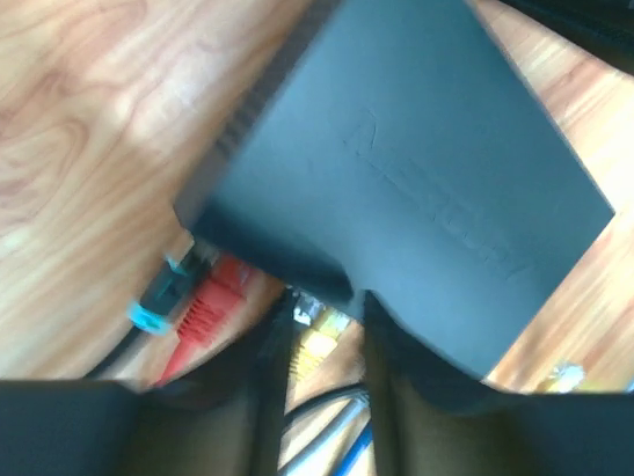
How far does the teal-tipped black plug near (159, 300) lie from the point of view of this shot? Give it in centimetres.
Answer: 14.7 centimeters
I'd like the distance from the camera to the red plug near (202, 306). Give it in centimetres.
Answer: 15.3 centimeters
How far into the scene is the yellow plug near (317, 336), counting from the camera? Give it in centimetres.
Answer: 16.8 centimeters
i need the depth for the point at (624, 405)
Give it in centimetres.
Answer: 3.2 centimeters
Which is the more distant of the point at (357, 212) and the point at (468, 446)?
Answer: the point at (357, 212)
